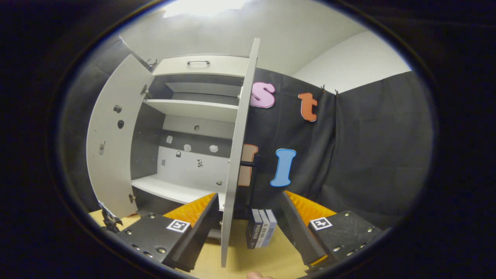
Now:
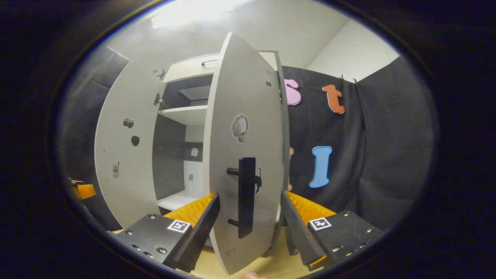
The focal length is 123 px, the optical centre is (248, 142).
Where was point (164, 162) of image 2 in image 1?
[142, 146]
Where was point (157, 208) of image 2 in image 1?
[131, 187]
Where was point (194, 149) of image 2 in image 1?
[169, 136]
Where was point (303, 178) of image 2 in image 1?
[264, 176]
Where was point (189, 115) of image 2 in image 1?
[172, 106]
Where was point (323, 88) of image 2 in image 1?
[299, 95]
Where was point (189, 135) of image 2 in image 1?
[167, 123]
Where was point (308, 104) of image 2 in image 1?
[280, 108]
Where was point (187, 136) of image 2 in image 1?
[165, 125]
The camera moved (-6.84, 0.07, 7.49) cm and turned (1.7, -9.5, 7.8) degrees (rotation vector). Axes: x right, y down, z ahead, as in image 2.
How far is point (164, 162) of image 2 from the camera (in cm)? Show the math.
In image 1: (142, 146)
Lens distortion: too large to triangulate
Depth ≈ 48.7 cm
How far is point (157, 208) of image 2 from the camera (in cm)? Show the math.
In image 1: (131, 187)
Lens distortion: too large to triangulate
Depth ≈ 36.2 cm
